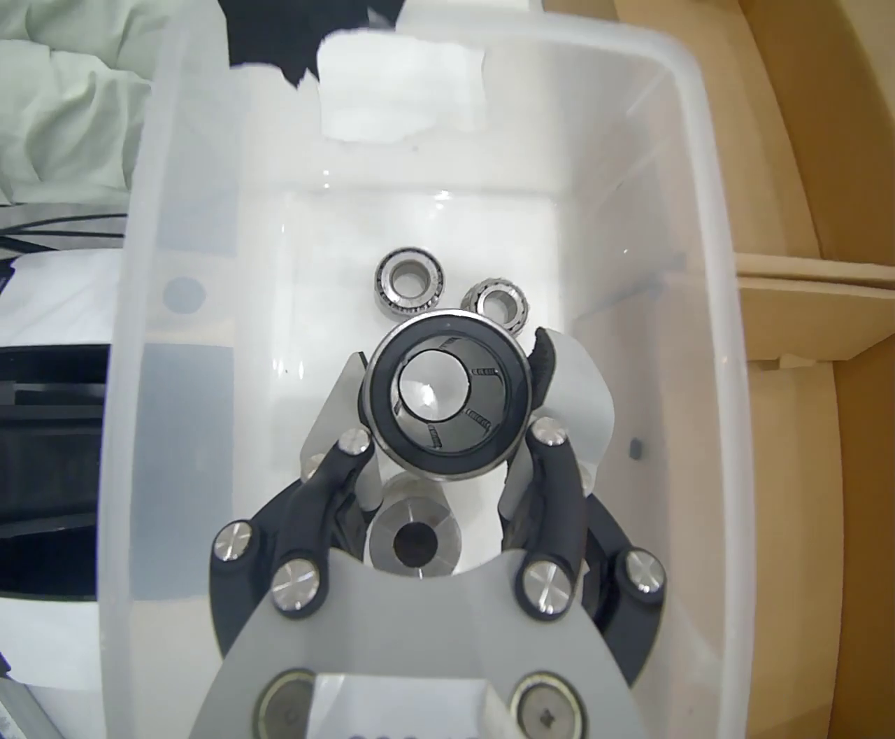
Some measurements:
The dark bore near <416, 539> is approximately 0.018 metres in width.
